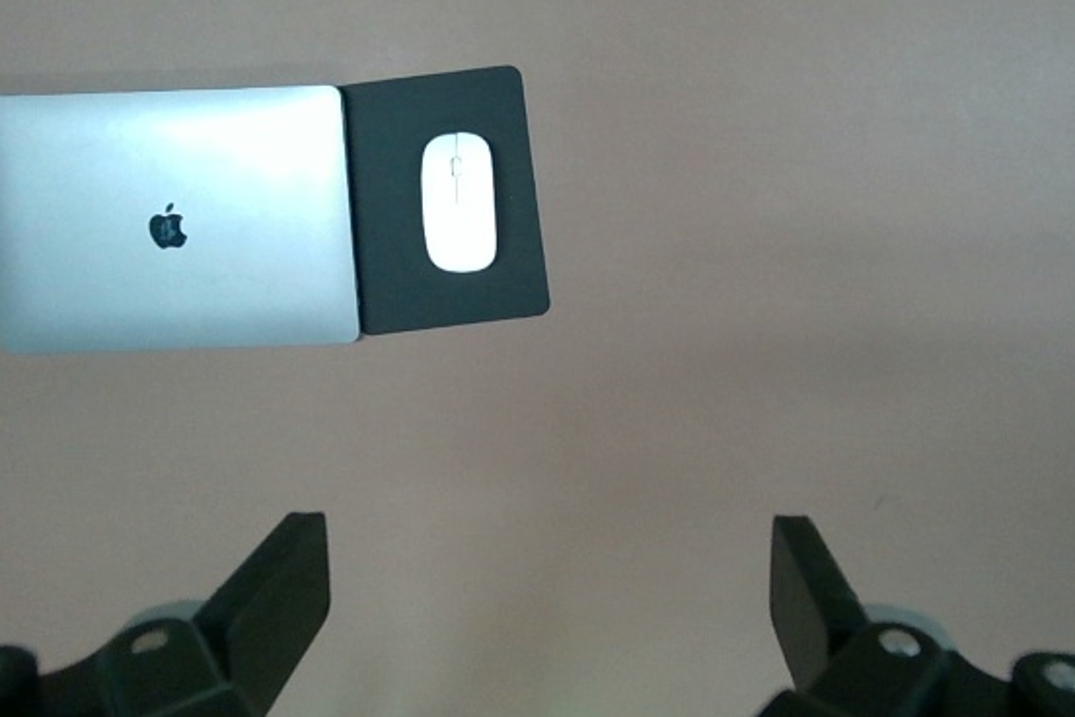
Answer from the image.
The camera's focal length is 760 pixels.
Determine the physical width of the white mouse at <460, 201>. In millimeters, please. Answer in JSON.
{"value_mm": 58}

I want to know how far the closed silver laptop at <164, 219> is from the camera. In millimeters, please. Answer in JSON.
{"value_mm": 612}

Quick check: how far is the closed silver laptop at <164, 219> from the white mouse at <460, 201>? In millimeters, please. Answer in JSON.
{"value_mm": 242}

What depth does the camera see the white mouse at <460, 201> at? In millimeters, please. Answer in JSON.
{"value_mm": 618}

How long is the white mouse at <460, 201>? In millimeters, please. Answer in JSON.
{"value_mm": 113}

